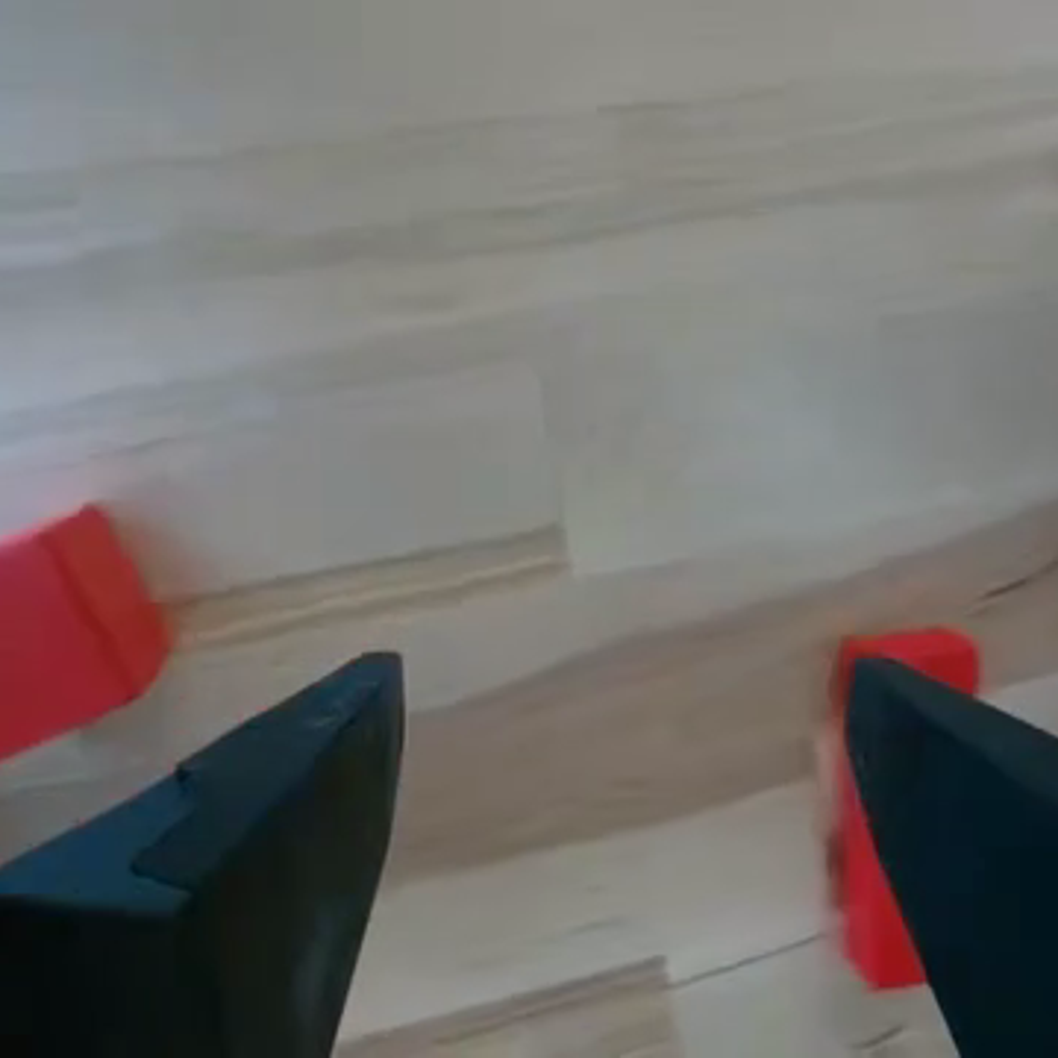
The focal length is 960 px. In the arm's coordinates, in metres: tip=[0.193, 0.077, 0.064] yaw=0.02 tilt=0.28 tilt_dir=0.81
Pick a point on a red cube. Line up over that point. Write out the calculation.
Red cube: at (30, 636)
Where the gripper would land: (526, 570)
Error right in the image ≈ -0.084 m
Error up in the image ≈ -0.002 m
Image right, in the arm's axes = (cos(yaw), sin(yaw)) = (cos(0.02), sin(0.02)) = (1.000, 0.020)
Image up, in the arm's axes = (-sin(yaw), cos(yaw)) = (-0.020, 1.000)
Move = error right × image right + error up × image up = -0.084 × (1.000, 0.020) + (-0.002) × (-0.020, 1.000) = (-0.084, -0.004) m
New position = tip + move = (0.193, 0.077) + (-0.084, -0.004) = (0.109, 0.073) m
Distance to move = √((-0.084)² + (-0.004)²) = 0.084 m
Lined up to begin with (within 0.02 m)? 0.084 ≥ 0.02, so no
